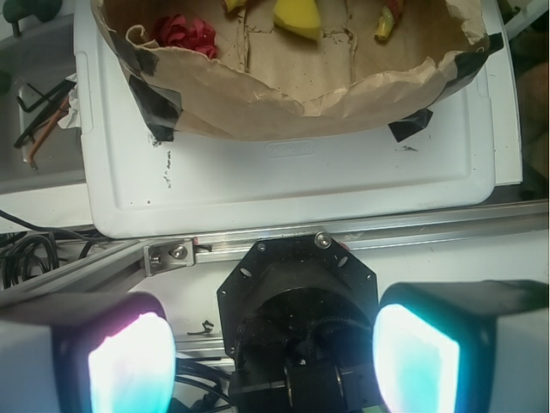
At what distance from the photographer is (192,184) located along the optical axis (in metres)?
0.30

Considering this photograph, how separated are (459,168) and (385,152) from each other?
80 millimetres

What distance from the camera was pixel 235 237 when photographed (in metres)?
0.30

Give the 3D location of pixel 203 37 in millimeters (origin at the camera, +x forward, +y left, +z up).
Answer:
(246, 52, 154)

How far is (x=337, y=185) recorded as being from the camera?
28.5cm

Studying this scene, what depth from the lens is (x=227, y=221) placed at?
0.987 feet

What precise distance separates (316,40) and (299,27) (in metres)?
0.03

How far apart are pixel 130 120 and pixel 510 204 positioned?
0.42 meters

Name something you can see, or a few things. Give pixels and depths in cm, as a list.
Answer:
- white tray (284,176): 29.0 cm

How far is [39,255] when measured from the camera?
0.33 m

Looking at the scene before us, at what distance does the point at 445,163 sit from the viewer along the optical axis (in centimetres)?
28.0

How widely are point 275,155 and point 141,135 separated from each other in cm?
14.6

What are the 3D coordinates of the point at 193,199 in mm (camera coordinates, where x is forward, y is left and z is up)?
(302, 72, 12)

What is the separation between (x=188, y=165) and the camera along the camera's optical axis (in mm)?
300

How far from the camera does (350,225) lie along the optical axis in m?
0.29
